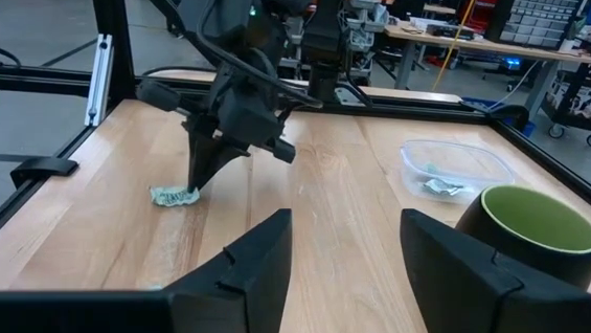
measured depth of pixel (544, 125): 116 inches
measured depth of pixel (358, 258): 13 inches
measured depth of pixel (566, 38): 87 inches
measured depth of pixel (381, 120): 26 inches
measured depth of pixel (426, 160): 21 inches
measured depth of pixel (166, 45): 129 inches
